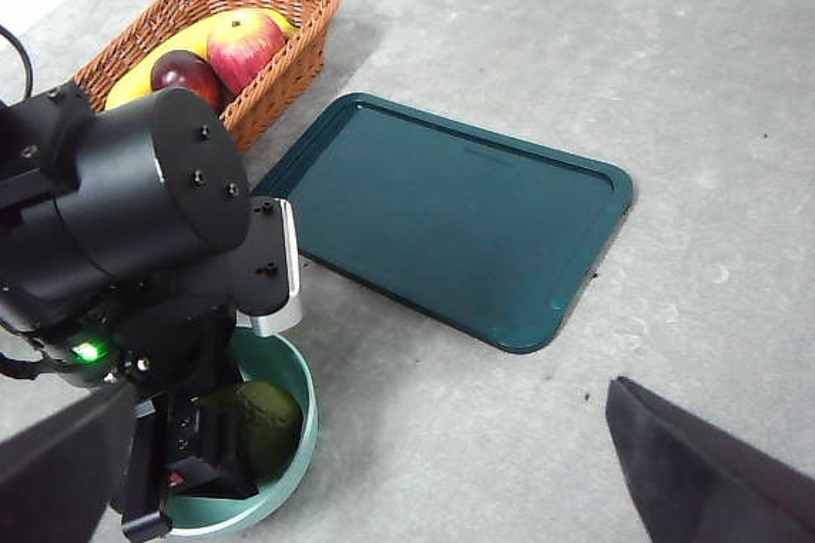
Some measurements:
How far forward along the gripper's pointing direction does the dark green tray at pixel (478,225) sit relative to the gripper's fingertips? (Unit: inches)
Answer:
12.9 inches from the fingertips.
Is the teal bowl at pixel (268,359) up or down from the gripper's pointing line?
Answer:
For pointing at the teal bowl at pixel (268,359), the required vertical shift in the gripper frame is down.
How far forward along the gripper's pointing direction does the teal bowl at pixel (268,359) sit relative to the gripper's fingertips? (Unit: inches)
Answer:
9.1 inches from the fingertips.
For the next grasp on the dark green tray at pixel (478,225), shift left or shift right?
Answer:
That's right.
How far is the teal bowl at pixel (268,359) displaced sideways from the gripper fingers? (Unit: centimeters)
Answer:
From here, 6.2 centimeters to the left.
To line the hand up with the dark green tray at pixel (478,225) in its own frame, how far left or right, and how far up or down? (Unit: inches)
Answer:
Shift 3.0 inches to the right and 3.2 inches down.
